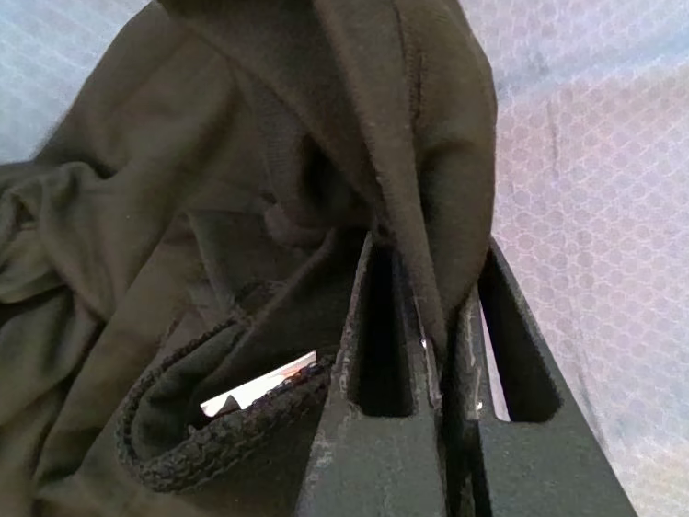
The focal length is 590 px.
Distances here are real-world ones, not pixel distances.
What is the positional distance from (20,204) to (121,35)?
61mm

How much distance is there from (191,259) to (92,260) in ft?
0.101

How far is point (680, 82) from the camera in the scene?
0.618ft

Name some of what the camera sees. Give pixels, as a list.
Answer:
- ribbed collar (220,450)
- T-shirt (358,90)

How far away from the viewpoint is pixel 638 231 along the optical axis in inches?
7.71

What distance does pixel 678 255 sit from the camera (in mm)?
196

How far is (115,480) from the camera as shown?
187 mm

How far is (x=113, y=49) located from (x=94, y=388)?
0.104 meters

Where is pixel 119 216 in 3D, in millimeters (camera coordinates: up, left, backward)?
(13, 68, -186)

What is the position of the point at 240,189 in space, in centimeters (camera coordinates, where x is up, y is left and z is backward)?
(2.1, 3.1, -18.5)

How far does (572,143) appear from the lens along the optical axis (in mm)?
194

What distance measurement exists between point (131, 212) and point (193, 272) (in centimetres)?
2.6

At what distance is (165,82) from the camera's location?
181mm

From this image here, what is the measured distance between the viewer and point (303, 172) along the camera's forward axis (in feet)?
0.495

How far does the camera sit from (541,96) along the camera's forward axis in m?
0.197
